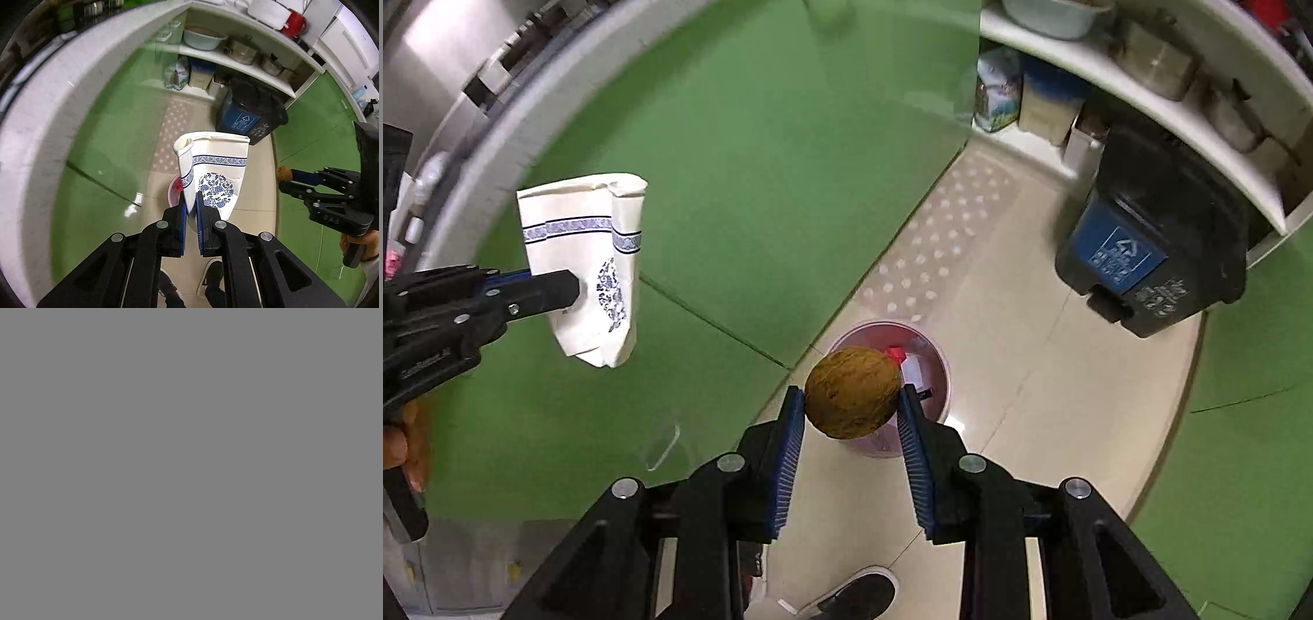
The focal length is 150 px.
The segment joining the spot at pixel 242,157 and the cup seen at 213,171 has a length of 3.0 centimetres.
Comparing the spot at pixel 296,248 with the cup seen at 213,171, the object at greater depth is the spot at pixel 296,248.
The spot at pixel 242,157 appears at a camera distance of 12.9 centimetres.
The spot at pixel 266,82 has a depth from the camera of 80.0 centimetres.
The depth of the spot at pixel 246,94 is 73.3 centimetres.
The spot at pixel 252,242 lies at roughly 6.8 centimetres from the camera.
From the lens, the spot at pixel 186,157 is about 9.4 centimetres away.
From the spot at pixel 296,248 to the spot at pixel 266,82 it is 110.1 centimetres.
